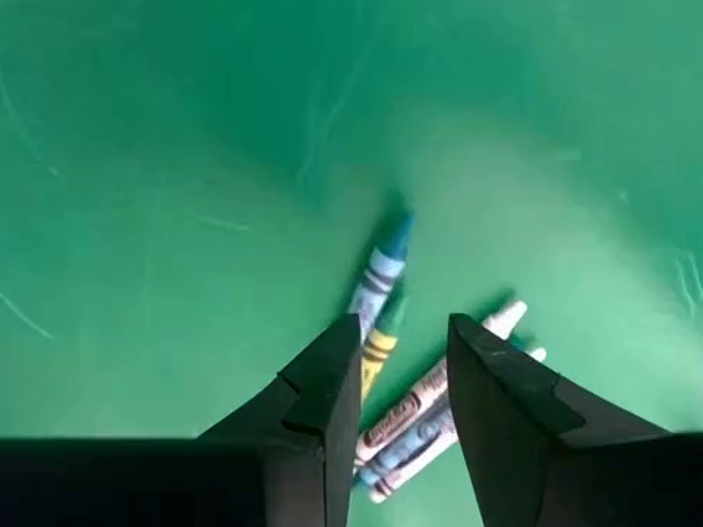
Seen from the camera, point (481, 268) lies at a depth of 13.7 cm.
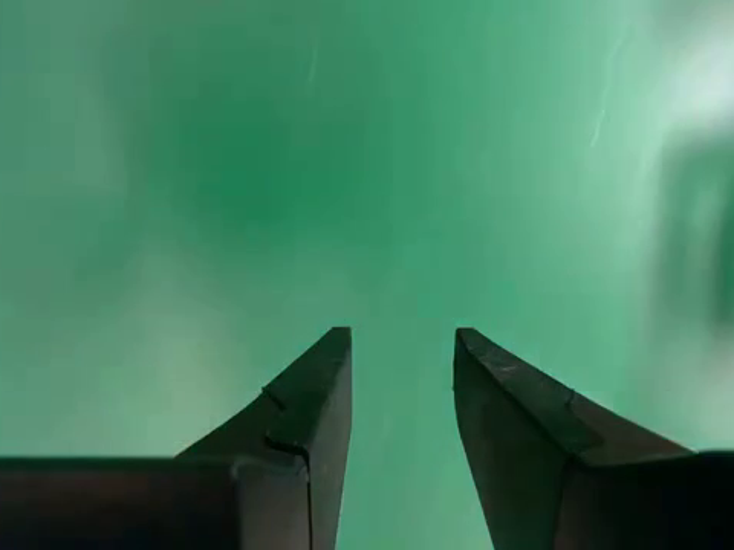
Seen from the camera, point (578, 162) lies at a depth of 17.2 cm.
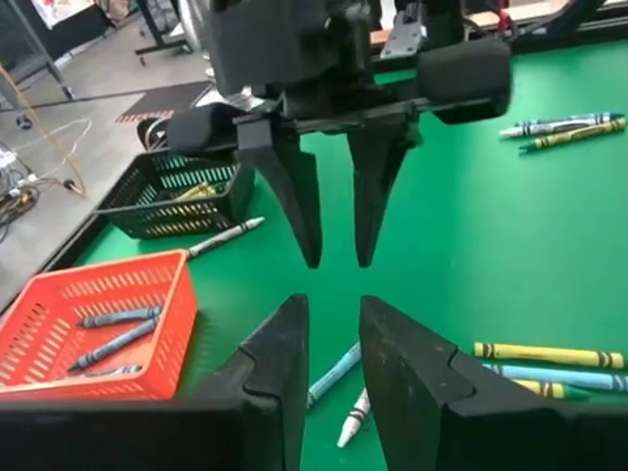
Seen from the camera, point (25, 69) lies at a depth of 386.3 cm.
